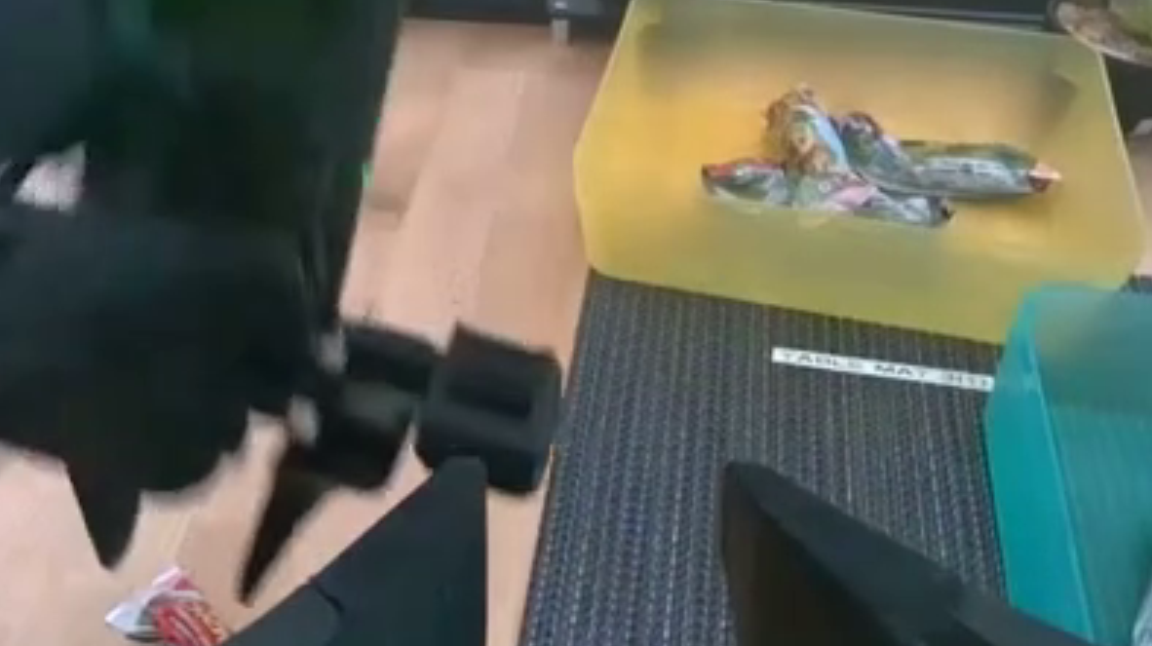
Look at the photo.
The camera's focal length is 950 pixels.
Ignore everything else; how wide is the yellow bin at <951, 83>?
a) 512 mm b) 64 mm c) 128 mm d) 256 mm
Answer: d
